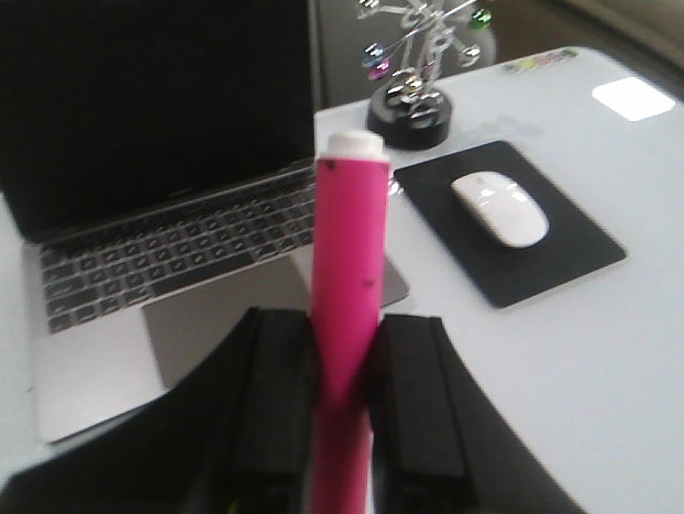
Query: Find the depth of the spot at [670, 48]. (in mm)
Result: 1063 mm
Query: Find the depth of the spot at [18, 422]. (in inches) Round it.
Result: 16 in
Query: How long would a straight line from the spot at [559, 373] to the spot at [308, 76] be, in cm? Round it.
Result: 36 cm
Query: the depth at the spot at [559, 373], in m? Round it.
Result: 0.44 m
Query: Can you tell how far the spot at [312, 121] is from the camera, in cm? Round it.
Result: 57 cm
